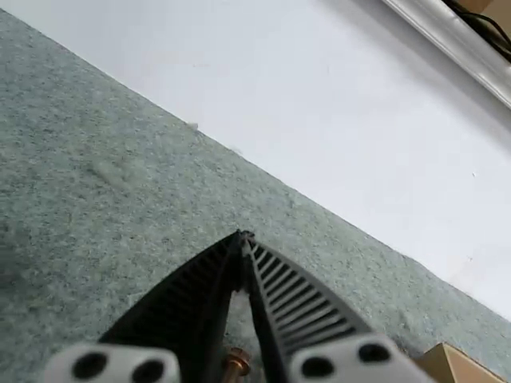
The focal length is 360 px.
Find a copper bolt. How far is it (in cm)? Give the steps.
Position in the image: (238, 358)
Endpoints: (225, 364), (249, 368)
Size in the image = √((249 − 225)² + (368 − 364)²) = 24 px
True size ≈ 1.6 cm
Depth = focal length × true size / size in the image = 360 × 1.6 / 24 = 24.0 cm
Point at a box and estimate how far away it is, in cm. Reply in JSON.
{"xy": [449, 366], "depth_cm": 32.3}
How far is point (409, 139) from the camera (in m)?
0.458
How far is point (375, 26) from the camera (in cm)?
38.9
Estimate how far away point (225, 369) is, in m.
0.232
